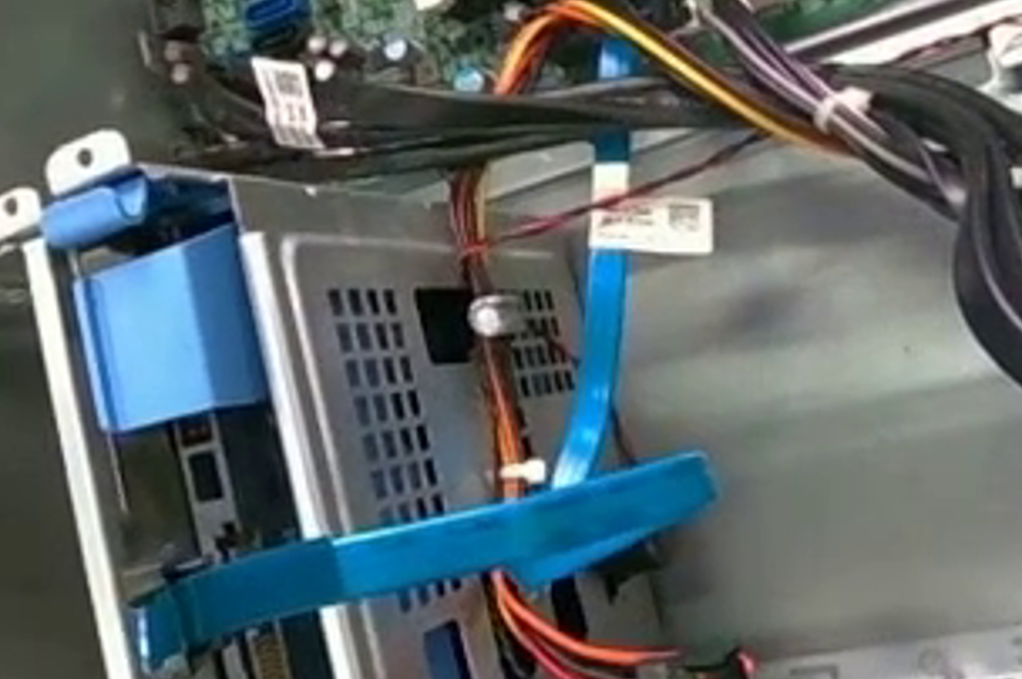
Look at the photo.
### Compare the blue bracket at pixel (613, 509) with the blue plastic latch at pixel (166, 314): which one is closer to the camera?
Going with the blue bracket.

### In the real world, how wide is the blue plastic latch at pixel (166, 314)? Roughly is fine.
Best guess: 3 cm.

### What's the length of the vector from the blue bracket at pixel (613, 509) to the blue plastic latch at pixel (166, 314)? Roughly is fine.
Straight line: 8 cm.

